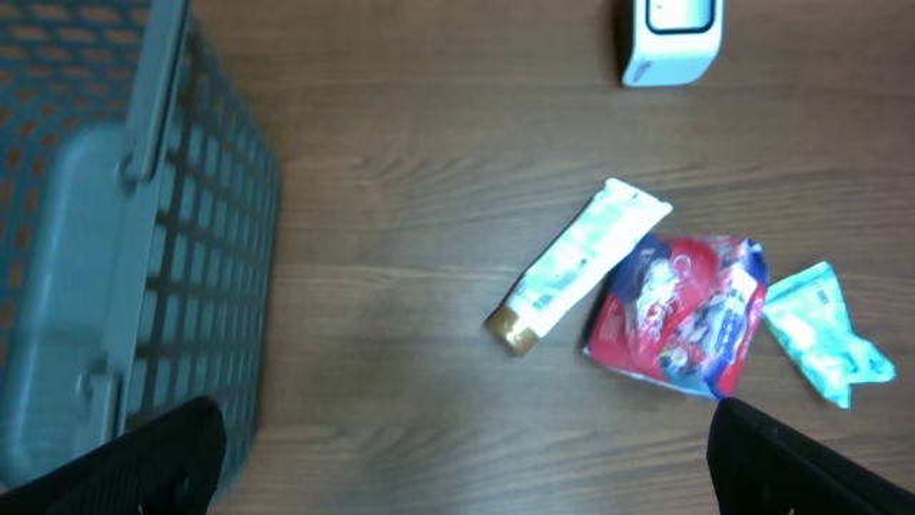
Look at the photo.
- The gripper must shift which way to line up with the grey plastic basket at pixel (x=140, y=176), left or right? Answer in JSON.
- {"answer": "left"}
